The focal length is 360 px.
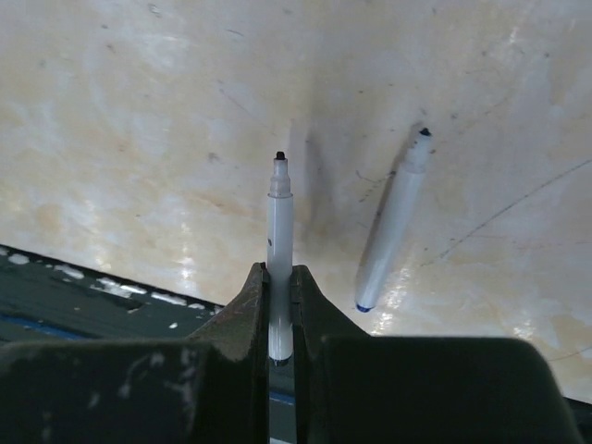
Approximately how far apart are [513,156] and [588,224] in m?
0.039

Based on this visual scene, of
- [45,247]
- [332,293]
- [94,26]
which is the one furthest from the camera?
[45,247]

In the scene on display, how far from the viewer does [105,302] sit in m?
0.209

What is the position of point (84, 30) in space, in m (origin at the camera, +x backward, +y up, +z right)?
(-0.122, 0.066, -0.072)

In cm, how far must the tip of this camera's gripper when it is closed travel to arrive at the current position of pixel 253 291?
3.7

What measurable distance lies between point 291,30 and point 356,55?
21mm

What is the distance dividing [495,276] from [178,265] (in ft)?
0.468

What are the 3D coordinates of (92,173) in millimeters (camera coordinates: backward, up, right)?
(-158, 23, -89)

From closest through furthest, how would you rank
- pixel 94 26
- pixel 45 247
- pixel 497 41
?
pixel 497 41
pixel 94 26
pixel 45 247

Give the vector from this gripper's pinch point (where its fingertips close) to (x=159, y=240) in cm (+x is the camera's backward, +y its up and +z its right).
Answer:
(-2.4, 1.3, -6.1)

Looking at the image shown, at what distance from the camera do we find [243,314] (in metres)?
0.095

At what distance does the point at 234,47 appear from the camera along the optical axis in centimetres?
11.5

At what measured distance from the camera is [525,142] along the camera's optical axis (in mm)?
114

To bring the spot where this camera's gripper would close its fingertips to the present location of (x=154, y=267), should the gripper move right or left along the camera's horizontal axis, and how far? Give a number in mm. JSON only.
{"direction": "left", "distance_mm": 68}

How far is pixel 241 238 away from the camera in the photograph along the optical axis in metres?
0.161

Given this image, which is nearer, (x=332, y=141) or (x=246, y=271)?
(x=332, y=141)

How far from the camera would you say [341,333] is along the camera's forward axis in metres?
0.084

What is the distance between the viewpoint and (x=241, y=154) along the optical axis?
0.449 ft

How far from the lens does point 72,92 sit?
13.7cm

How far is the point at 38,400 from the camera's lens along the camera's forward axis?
31 mm

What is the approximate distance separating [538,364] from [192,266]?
0.534 feet

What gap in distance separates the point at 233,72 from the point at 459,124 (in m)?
0.075

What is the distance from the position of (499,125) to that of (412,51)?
0.036 m

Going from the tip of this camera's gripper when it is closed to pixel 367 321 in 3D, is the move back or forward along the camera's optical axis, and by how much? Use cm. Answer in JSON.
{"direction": "forward", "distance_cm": 2.6}

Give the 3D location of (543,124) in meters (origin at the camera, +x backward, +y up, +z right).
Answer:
(-0.109, 0.031, 0.076)

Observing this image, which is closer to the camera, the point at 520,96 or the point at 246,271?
the point at 520,96

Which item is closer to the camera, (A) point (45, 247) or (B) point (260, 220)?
(B) point (260, 220)
